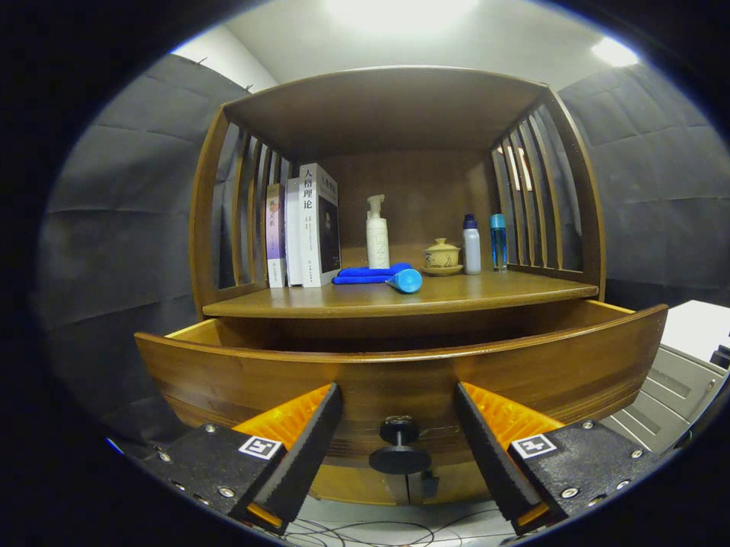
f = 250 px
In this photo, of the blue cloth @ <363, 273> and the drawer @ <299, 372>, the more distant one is the blue cloth.
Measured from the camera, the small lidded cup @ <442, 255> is 0.466 m away.
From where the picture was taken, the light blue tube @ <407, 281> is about 0.318 m away.
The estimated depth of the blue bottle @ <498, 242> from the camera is 0.475 m.
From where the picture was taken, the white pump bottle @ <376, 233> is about 0.496 m away.
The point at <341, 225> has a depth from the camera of 0.611 m.
